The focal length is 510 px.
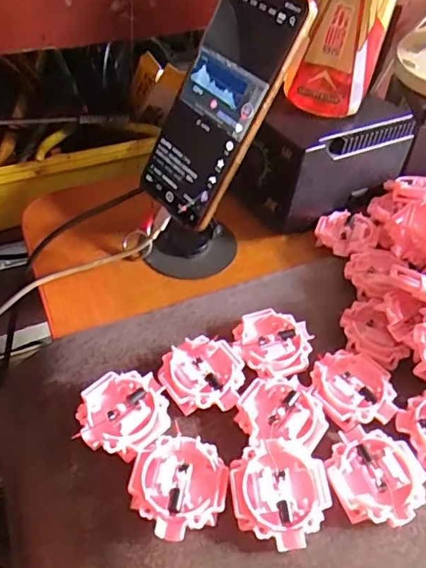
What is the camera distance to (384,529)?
0.944 ft

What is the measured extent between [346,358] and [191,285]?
0.13 meters

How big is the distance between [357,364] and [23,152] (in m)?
0.41

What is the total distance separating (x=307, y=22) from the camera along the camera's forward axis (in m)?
0.32

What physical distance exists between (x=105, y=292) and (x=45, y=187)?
0.560ft

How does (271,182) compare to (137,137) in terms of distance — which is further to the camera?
(137,137)

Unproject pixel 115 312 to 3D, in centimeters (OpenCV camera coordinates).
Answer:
(-7.3, 2.1, 38.5)

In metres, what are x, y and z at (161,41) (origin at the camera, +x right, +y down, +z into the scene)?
(-0.071, -0.338, 0.713)

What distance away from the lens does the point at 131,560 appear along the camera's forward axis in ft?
0.88

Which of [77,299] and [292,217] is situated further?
[292,217]

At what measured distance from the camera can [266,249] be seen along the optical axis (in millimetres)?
448

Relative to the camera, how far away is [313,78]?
1.375 feet

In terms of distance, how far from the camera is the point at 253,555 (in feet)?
0.90

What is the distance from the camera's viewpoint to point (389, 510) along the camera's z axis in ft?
0.93

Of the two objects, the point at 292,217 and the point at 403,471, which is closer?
the point at 403,471

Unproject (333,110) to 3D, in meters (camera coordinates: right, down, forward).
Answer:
(0.101, -0.146, 0.433)

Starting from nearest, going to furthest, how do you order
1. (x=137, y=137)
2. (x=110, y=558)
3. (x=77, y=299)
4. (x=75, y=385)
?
(x=110, y=558), (x=75, y=385), (x=77, y=299), (x=137, y=137)

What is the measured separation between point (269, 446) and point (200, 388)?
0.183ft

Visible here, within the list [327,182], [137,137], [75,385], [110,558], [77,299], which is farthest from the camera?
[137,137]

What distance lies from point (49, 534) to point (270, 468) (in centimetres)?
13.2

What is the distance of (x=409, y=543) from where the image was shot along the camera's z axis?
0.28 meters

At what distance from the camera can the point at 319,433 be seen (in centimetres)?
31.4

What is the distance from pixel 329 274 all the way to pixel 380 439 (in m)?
0.15
